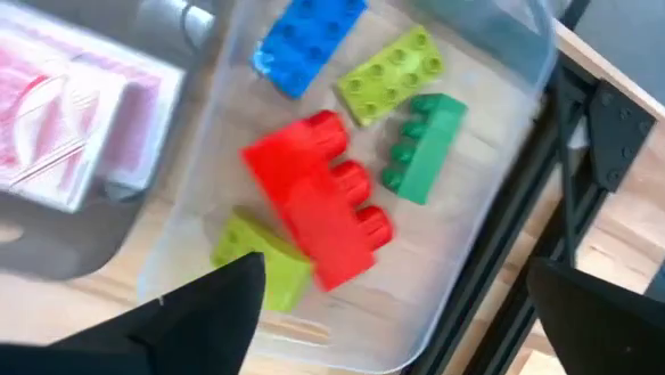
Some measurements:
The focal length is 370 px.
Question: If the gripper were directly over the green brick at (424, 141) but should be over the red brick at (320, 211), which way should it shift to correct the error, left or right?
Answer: Left.

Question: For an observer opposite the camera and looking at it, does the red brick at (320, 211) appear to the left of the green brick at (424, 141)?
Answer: No.

